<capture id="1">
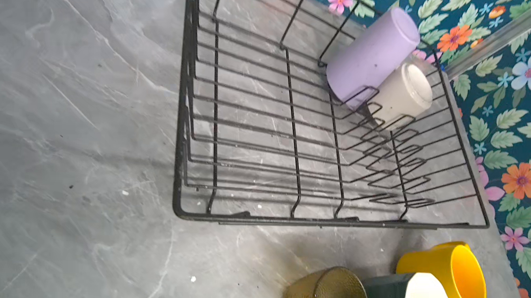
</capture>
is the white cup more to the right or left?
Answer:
right
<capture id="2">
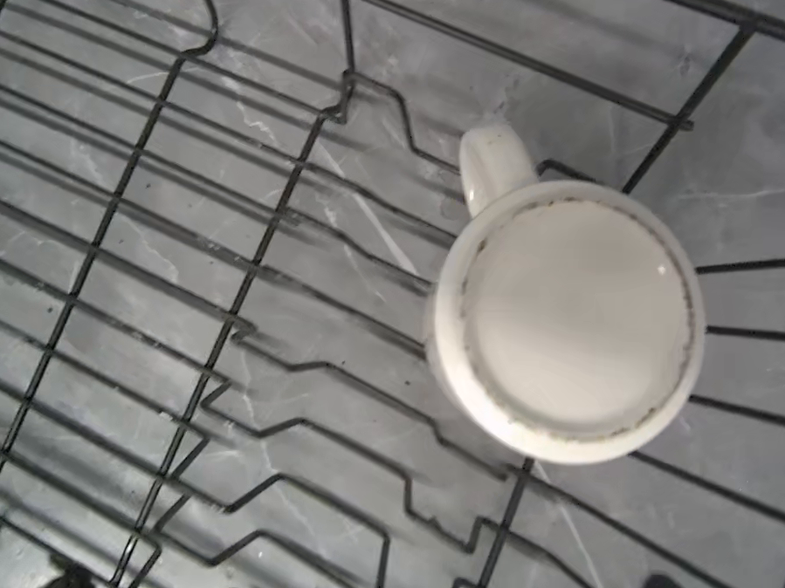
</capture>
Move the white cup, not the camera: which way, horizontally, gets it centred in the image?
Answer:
left
